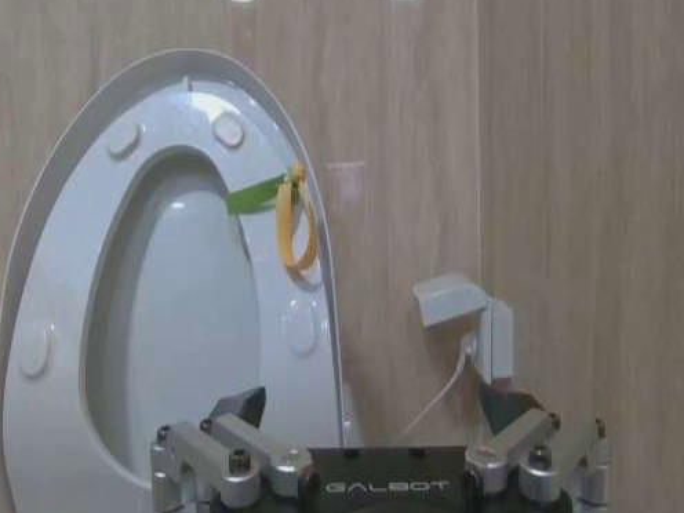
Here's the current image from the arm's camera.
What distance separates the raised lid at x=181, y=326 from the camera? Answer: around 574 millimeters
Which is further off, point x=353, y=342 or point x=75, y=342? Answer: point x=353, y=342
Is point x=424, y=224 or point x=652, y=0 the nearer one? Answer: point x=652, y=0
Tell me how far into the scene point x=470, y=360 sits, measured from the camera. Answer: around 808 millimeters
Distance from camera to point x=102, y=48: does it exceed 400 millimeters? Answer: yes
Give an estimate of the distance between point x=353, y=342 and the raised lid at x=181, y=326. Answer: around 373 millimeters
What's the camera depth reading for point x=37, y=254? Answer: around 539 millimeters
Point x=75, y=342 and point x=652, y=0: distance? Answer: around 647 millimeters
